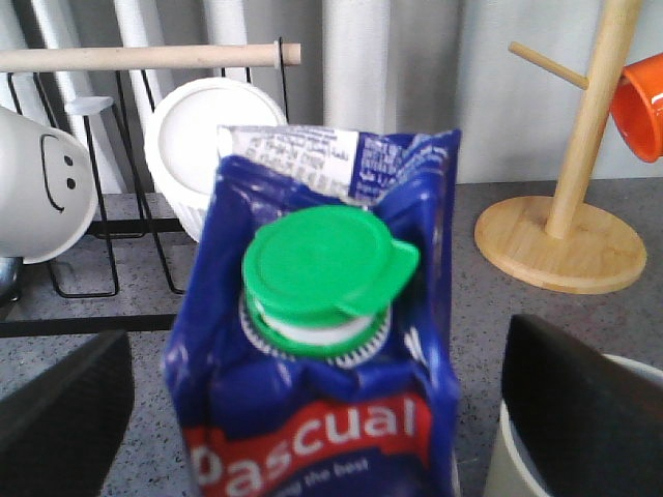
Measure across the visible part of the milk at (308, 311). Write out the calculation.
Real size ≈ 5.0 cm
Edges: (181, 311), (450, 313)
Apparent size = √((450 - 181)² + (313 - 311)²) = 269 px
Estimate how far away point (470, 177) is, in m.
0.536
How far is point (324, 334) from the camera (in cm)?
8.4
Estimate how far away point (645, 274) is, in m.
0.391
